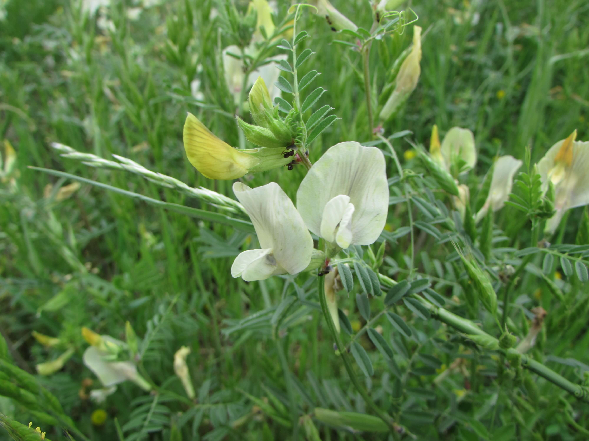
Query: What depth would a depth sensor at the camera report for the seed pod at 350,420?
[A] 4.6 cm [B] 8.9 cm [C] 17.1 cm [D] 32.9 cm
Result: [C]
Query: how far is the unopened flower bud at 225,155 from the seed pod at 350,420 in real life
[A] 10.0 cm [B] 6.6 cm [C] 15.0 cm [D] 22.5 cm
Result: [A]
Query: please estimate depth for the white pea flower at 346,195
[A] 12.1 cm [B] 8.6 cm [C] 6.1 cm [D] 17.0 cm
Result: [A]
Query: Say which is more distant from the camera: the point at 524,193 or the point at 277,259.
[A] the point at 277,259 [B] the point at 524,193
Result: [B]
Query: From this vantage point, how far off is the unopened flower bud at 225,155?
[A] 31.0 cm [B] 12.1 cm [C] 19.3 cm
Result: [B]
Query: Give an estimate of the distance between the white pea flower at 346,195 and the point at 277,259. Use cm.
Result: 2.2 cm
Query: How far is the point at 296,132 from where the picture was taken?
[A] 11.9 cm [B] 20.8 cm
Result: [A]
